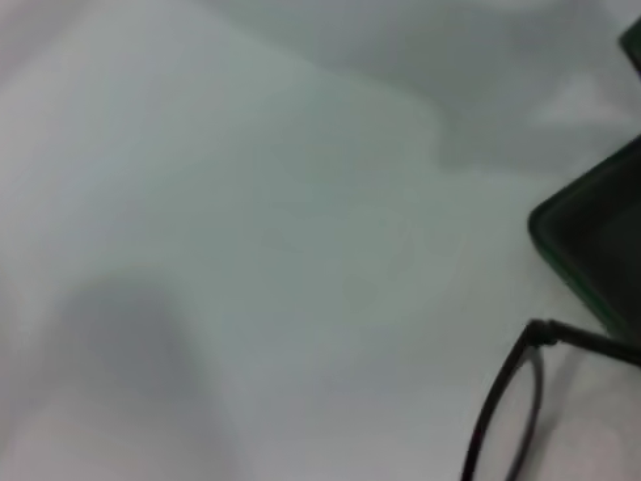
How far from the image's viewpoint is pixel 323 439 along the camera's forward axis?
0.297 m

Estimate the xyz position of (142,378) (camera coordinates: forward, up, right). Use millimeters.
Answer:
(337, -58, -75)

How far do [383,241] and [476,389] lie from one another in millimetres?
74

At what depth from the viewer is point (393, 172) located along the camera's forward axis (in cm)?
34.4

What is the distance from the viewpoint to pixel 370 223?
1.101 ft

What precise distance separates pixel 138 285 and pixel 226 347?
6.0 cm

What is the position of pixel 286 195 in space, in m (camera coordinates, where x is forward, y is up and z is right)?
(0.359, 0.020, -0.015)

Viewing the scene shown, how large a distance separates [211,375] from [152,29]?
0.733ft

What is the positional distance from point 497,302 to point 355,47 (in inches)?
6.12

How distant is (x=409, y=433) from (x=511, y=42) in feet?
0.591

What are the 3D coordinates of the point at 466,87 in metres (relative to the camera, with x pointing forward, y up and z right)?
(0.352, 0.068, 0.065)

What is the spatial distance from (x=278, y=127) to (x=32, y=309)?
0.476ft

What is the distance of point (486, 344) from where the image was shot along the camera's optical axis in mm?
293

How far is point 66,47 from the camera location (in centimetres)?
47.9

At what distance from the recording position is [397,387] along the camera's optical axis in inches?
11.70

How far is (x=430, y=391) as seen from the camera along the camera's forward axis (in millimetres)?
292

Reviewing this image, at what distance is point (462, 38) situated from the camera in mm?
367

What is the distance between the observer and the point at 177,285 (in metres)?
0.355
